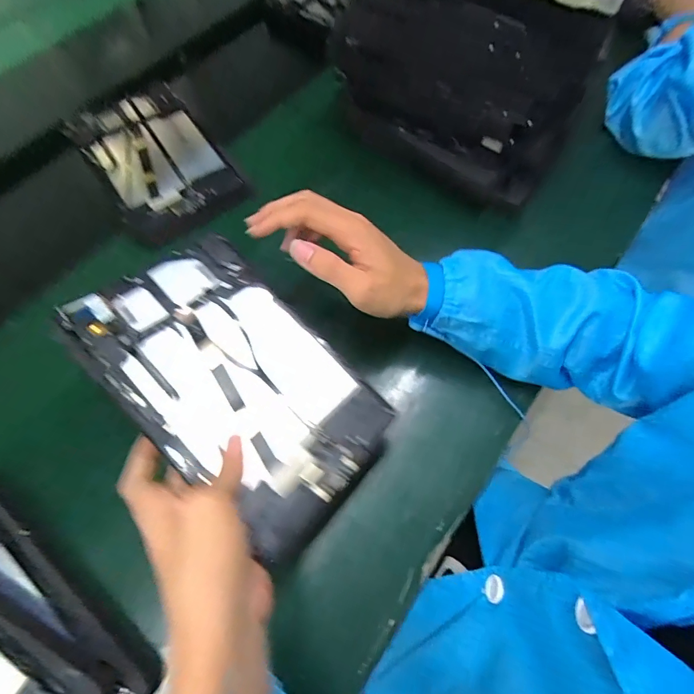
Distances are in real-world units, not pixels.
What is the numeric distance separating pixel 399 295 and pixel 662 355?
0.727 ft

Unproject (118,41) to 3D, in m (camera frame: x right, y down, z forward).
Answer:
(-0.641, -0.857, 1.122)

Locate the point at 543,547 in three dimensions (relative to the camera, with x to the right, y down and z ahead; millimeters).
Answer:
(150, 153, 304)

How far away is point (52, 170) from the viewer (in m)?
0.469

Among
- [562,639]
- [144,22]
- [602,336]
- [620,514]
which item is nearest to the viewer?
[562,639]

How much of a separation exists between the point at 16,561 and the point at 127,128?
1.714 feet

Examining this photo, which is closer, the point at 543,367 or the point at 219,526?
the point at 219,526

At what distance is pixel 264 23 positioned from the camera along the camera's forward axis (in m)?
0.666

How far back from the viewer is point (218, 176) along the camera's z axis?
1.666 feet

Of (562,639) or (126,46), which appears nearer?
(562,639)

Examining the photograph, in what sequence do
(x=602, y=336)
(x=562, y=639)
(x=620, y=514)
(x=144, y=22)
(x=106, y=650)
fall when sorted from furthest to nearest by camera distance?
(x=144, y=22) > (x=602, y=336) > (x=106, y=650) > (x=620, y=514) > (x=562, y=639)

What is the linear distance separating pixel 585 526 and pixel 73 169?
0.634 m

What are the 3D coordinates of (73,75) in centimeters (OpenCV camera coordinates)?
(-80.3, -79.6, 117.4)

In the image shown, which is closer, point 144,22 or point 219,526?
point 219,526

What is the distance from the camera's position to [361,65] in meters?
0.461

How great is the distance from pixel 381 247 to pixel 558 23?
0.263m

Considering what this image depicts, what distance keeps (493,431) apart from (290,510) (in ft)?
0.707

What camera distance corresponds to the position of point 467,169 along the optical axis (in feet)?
1.576

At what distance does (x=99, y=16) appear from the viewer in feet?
3.482

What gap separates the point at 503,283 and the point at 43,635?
458 mm

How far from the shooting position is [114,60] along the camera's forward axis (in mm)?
1165

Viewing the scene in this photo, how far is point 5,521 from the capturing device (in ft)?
1.142

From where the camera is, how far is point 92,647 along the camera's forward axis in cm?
30.3
